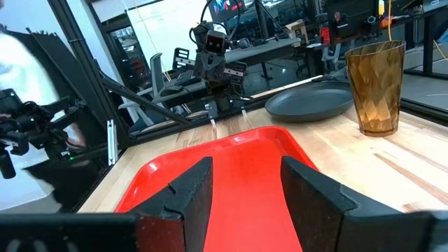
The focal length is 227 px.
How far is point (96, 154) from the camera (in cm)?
82.2
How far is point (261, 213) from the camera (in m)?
0.34
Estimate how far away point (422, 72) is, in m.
3.06
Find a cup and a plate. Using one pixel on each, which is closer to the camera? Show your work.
Cup: at (378, 86), depth ~ 39.1 cm
Plate: at (312, 101), depth ~ 68.9 cm
Comparison: 39.1 < 68.9
Answer: cup
